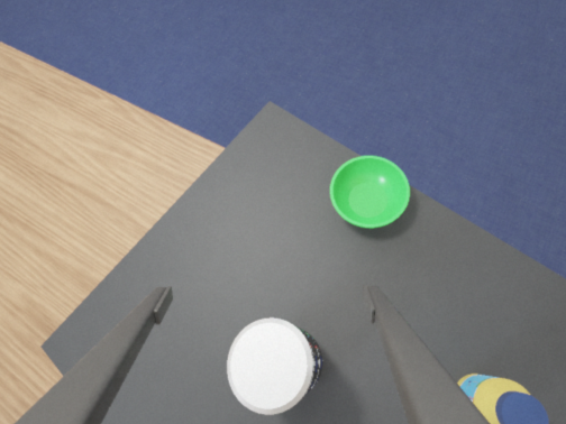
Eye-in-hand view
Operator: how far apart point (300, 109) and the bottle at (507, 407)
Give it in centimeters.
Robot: My estimate is 122.9 cm.
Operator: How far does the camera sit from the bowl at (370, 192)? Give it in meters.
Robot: The camera is 0.441 m from the bowl at (370, 192).
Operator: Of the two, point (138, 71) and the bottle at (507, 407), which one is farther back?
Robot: Point (138, 71).
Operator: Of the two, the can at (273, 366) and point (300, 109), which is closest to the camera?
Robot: It looks like the can at (273, 366) is nearer.
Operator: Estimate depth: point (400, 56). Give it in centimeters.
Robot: I'd say 138.2 cm.
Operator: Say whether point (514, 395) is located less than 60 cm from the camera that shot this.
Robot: Yes.
